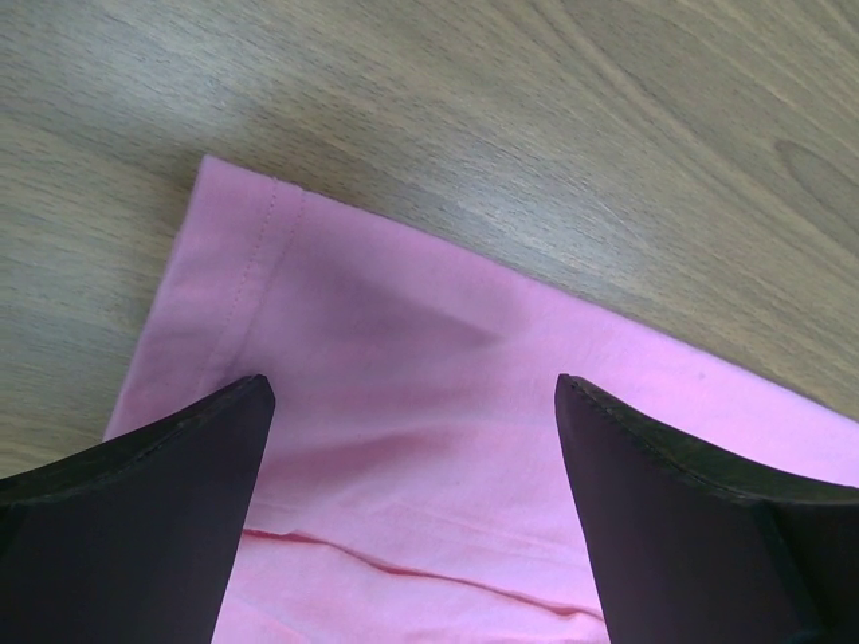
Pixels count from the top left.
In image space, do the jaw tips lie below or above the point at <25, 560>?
In the picture, the jaw tips are above the point at <25, 560>.

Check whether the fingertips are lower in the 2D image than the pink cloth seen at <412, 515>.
No.

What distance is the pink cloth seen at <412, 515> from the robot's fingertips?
From the fingertips, the distance to the pink cloth seen at <412, 515> comes to 60mm.

